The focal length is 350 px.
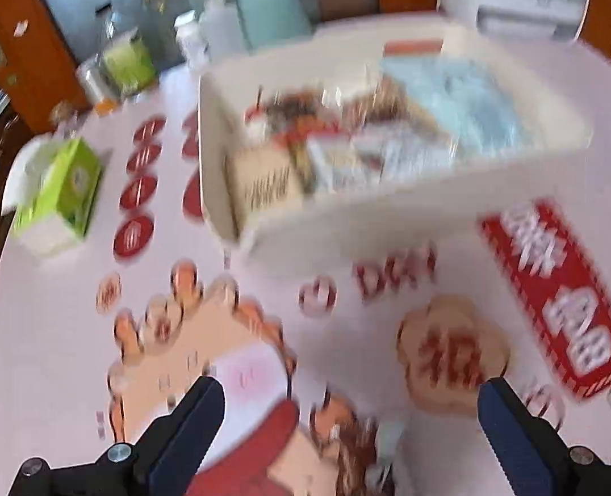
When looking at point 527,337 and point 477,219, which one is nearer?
point 527,337

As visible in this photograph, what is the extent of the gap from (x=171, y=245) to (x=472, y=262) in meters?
0.28

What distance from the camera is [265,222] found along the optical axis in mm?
207

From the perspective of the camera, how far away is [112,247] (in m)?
0.35

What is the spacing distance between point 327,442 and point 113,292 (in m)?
0.25

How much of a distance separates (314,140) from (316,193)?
51 millimetres

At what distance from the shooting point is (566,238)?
25.6 cm

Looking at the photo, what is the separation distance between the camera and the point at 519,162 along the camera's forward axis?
0.22 m

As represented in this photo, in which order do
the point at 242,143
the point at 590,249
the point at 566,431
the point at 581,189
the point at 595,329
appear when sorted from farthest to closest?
the point at 242,143 > the point at 581,189 > the point at 590,249 > the point at 595,329 > the point at 566,431

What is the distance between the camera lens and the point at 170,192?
372 mm

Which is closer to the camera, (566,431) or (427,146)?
(566,431)

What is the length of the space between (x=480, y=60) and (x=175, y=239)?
15.30 inches

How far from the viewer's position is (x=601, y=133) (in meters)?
0.32

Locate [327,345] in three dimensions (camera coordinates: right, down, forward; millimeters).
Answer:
(15, 71, 248)

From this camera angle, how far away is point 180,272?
0.31 metres

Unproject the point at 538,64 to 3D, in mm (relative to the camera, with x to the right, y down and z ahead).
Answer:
(365, -319, 421)

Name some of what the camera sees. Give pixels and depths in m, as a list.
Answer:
- pale teal canister (272, 7): 0.451 m
- green tissue pack (57, 197): 0.326 m

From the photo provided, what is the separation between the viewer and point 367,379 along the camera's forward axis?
22.9 cm
